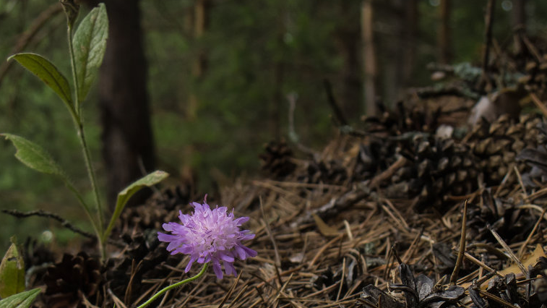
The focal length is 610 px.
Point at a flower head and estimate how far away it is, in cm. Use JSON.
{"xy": [209, 237], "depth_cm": 20.5}
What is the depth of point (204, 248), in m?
0.205
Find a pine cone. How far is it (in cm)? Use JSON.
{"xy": [73, 285], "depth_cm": 26.0}
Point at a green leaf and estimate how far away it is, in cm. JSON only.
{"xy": [89, 50], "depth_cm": 25.5}
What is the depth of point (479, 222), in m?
0.252
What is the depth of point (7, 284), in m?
0.253
